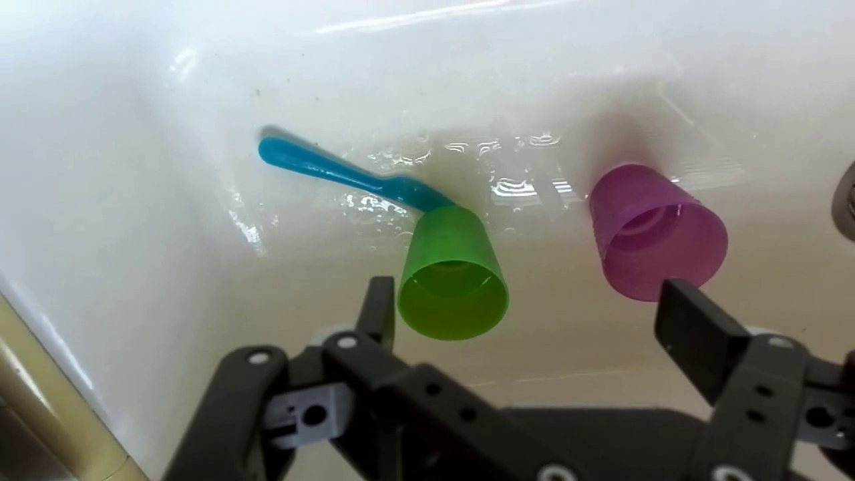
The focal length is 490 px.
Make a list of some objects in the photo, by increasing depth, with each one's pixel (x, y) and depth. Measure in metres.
- blue plastic spoon: [295, 155]; 0.361 m
- purple plastic cup: [649, 231]; 0.373 m
- green plastic cup: [453, 287]; 0.381 m

